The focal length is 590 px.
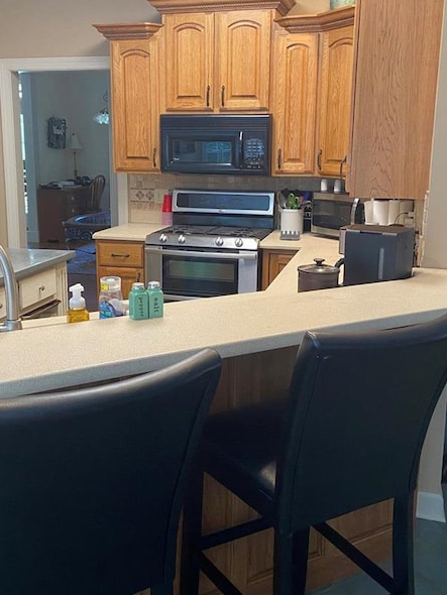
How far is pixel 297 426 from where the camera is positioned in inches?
48.7

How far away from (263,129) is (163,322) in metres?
2.61

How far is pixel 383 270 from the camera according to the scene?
2060 millimetres

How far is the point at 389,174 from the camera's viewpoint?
7.66 ft

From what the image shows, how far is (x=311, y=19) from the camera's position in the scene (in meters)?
3.60

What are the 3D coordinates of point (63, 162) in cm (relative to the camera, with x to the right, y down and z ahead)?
(-238, -200, 862)

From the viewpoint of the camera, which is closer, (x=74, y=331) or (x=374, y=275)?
(x=74, y=331)

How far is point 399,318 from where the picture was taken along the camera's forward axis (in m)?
1.63

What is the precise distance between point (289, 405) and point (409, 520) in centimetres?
60

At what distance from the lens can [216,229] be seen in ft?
13.5

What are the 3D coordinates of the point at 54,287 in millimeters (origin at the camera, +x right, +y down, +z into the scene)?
(-916, -53, 3196)

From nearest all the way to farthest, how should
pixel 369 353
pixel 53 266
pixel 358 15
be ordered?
pixel 369 353 → pixel 358 15 → pixel 53 266

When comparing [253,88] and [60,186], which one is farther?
[60,186]

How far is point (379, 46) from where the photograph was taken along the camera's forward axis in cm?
223

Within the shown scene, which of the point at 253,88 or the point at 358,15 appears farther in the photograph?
the point at 253,88

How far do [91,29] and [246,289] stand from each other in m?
2.32

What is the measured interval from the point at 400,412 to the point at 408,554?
46cm

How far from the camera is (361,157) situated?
2349mm

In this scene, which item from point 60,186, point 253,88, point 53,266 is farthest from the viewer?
point 60,186

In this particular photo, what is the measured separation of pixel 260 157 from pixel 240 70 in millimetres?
587

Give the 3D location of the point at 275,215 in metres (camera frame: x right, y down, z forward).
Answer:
(0.37, -0.59, 4.23)

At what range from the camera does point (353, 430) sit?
131 cm

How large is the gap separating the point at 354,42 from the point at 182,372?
1812 millimetres
